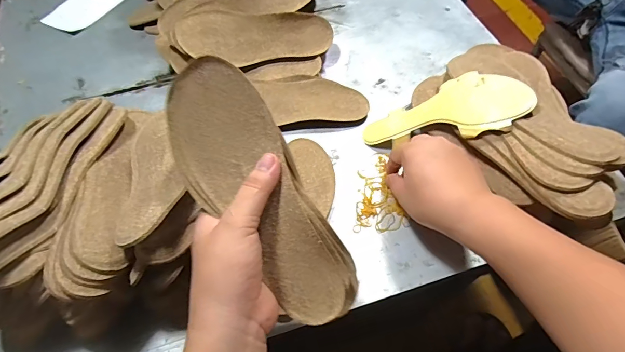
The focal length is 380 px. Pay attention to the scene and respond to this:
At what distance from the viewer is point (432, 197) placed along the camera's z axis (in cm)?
39.9

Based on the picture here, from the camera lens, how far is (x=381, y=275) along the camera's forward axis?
0.458 m

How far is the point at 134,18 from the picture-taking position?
74.2cm

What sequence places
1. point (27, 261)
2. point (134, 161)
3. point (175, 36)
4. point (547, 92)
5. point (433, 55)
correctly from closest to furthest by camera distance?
point (27, 261) → point (134, 161) → point (547, 92) → point (175, 36) → point (433, 55)

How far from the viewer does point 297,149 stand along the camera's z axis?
55.5cm

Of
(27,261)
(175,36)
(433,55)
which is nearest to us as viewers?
(27,261)

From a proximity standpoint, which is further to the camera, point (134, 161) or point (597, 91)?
point (597, 91)

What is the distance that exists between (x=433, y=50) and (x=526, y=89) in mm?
269

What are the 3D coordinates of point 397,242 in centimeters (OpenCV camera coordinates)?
(10.9, 8.5, 47.8)

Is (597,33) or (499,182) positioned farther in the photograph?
(597,33)

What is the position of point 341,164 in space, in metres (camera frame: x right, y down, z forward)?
(0.042, -0.016, 0.546)

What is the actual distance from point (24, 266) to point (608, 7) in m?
1.107

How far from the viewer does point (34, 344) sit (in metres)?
0.412

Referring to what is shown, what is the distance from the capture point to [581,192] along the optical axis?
0.382m

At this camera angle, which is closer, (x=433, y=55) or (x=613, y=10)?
(x=433, y=55)

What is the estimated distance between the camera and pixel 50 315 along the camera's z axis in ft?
1.345

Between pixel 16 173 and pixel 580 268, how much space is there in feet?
1.795

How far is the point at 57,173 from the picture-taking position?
403 millimetres

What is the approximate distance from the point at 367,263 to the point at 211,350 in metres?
0.244

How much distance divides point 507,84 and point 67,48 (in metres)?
0.752

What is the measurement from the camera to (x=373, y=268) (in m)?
0.463

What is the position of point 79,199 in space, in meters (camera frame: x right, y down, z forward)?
(-0.249, 0.025, 0.401)

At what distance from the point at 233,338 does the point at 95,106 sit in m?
0.353
